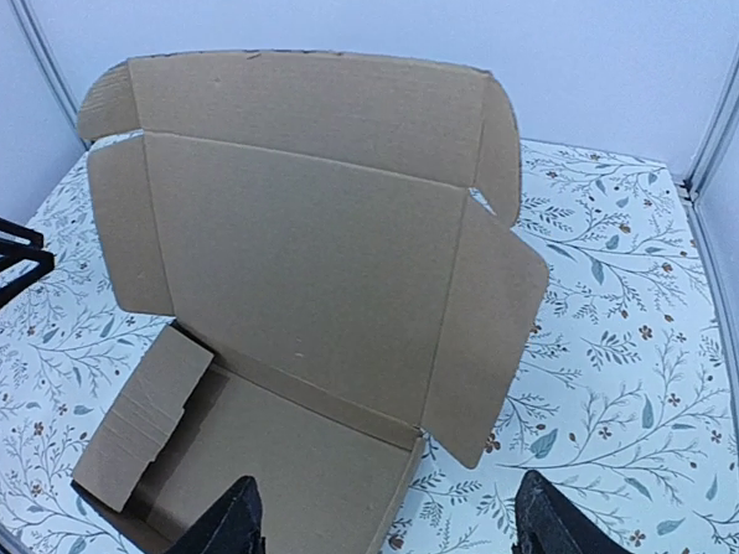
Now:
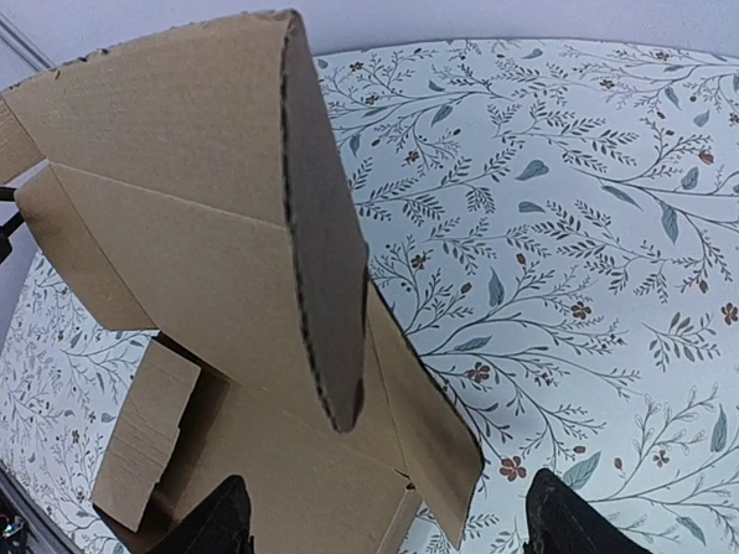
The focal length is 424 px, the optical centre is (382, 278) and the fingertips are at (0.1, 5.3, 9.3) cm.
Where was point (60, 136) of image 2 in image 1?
[193, 107]
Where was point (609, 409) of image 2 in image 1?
[560, 397]
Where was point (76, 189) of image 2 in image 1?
[162, 157]
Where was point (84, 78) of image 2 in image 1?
[297, 61]
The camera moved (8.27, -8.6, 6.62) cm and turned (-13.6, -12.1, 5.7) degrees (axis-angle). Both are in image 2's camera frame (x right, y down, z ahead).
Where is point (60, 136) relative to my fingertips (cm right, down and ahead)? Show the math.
In image 1: (193, 107)
Lens distortion: too large to triangulate
Depth by eye ≈ 16.2 cm
Right of the camera ≈ -16.2 cm
Down from the camera ≈ -7.2 cm
From the fingertips = (right, down, depth) − fingertips = (-16.2, -7.2, 16.2) − (0.1, 5.3, 9.3) = (-16.3, -12.5, 6.9) cm
Would the fingertips close on that exact spot? no
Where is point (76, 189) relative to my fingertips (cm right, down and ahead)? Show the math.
In image 1: (162, 157)
Lens distortion: too large to triangulate
Depth by eye ≈ 20.5 cm
Right of the camera ≈ -18.5 cm
Down from the camera ≈ -5.4 cm
From the fingertips = (right, down, depth) − fingertips = (-18.5, -5.4, 20.5) − (0.1, 5.3, 9.3) = (-18.6, -10.7, 11.2) cm
Would the fingertips close on that exact spot? no
